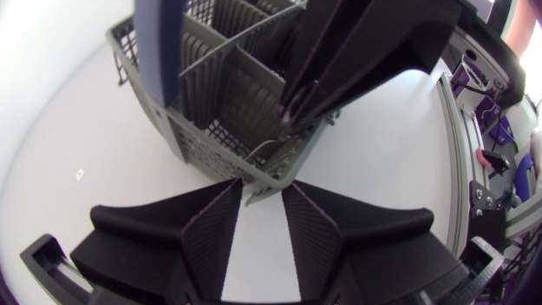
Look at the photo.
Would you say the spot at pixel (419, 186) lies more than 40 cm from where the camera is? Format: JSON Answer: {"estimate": false}
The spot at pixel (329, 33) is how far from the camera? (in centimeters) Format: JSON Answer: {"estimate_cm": 6.8}
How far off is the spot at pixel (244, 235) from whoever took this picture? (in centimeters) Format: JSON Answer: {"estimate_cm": 17.8}
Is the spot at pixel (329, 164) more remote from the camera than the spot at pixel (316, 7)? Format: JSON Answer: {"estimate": true}
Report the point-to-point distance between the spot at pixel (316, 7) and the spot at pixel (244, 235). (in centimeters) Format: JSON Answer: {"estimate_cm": 18.6}
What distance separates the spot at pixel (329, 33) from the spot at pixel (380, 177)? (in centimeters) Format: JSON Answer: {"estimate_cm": 19.5}
